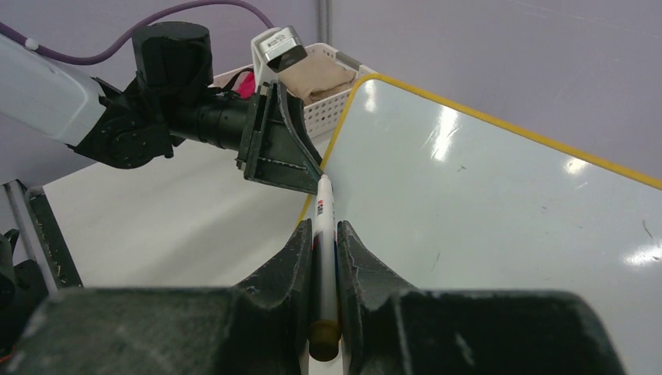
**The surface at [243, 61] from the surface at [18, 253], distance?**
55.1 centimetres.

**How far away from the viewer does the surface at [420, 105] sit?**
31.7 centimetres.

**What's the additional depth of the surface at [226, 61] compared with the surface at [18, 253]?**
26.7 centimetres.

**Depth to the surface at [119, 233], please.**
51.2 centimetres.

**So which is further, the surface at [243, 61] or the surface at [140, 191]?**
The surface at [243, 61].

**Is it more than 90 centimetres from the camera to the surface at [234, 244]? Answer yes or no.**
No.

